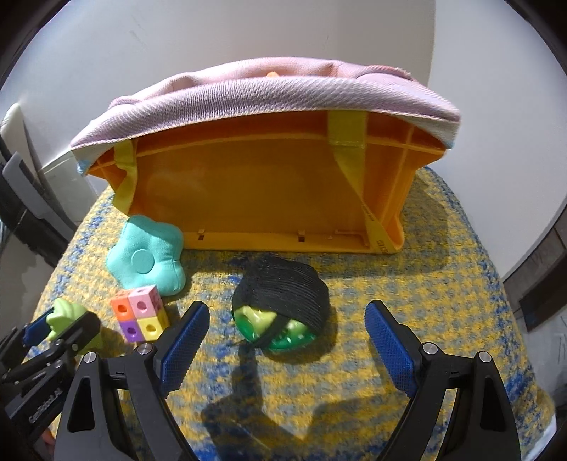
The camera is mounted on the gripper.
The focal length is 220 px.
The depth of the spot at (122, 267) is 143 millimetres.
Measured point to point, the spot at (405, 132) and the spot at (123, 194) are 205 millimetres apart.
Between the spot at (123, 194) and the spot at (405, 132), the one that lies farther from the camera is the spot at (123, 194).
